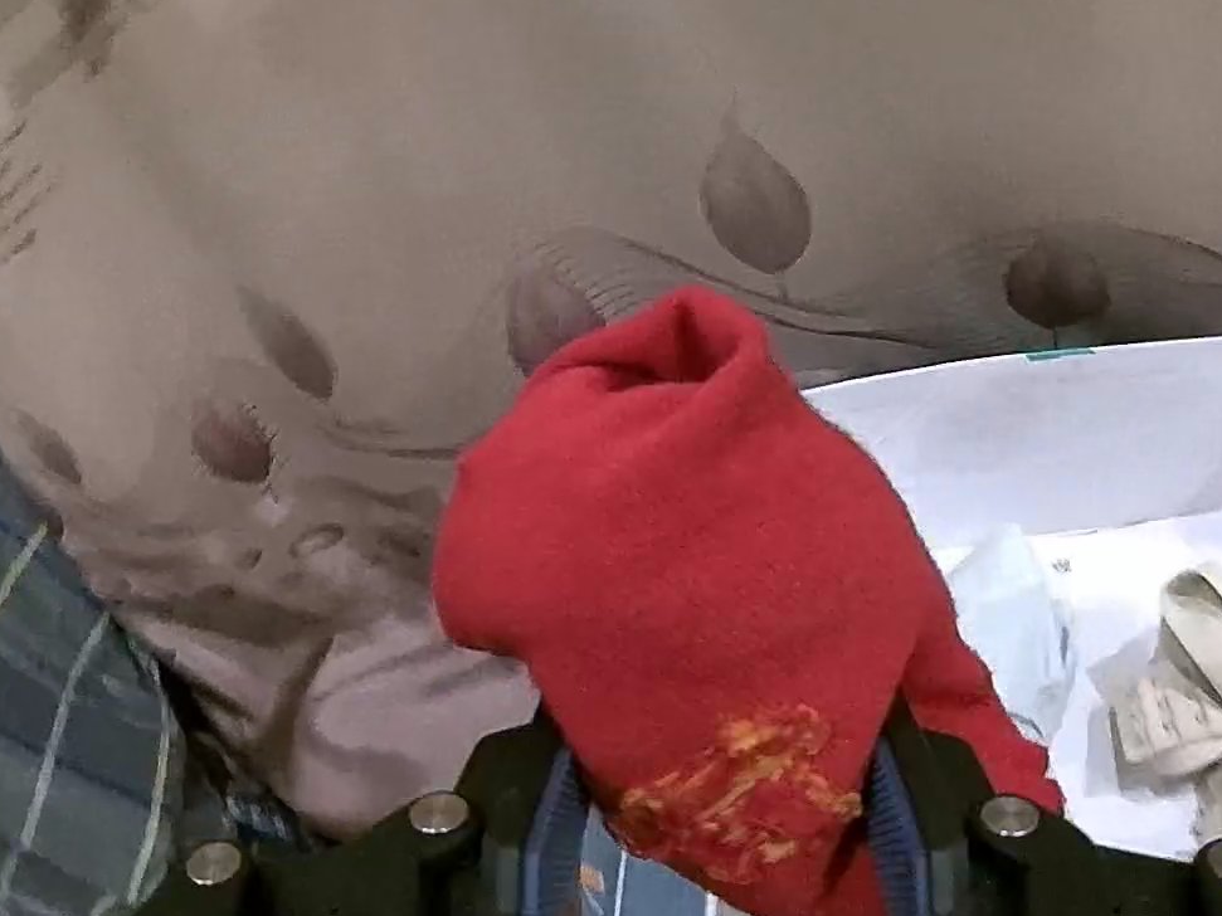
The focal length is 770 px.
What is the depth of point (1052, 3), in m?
0.241
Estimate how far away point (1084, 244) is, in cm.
33.3
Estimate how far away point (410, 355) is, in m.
0.405
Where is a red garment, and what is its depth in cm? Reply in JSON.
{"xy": [705, 585], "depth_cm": 9.1}
